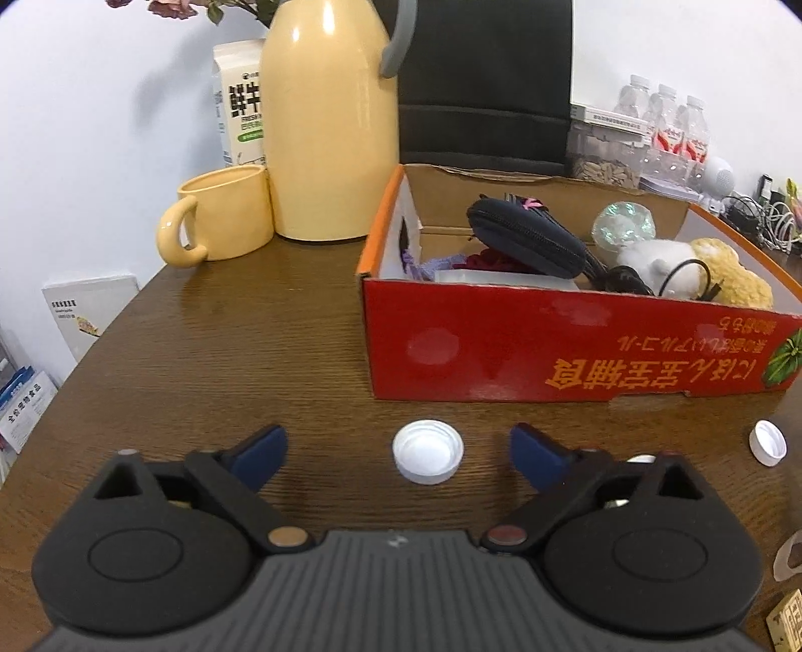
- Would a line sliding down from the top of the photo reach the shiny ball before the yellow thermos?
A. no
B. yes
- A.
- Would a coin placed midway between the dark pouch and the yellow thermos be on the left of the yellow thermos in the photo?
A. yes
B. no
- B.
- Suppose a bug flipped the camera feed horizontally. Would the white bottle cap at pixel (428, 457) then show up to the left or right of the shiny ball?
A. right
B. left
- A.
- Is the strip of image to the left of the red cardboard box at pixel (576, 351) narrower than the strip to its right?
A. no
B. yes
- A.
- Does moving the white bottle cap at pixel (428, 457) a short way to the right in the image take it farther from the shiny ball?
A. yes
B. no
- B.
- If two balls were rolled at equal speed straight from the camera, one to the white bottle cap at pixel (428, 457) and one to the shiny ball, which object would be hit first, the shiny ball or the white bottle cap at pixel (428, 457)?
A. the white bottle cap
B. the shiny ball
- A.
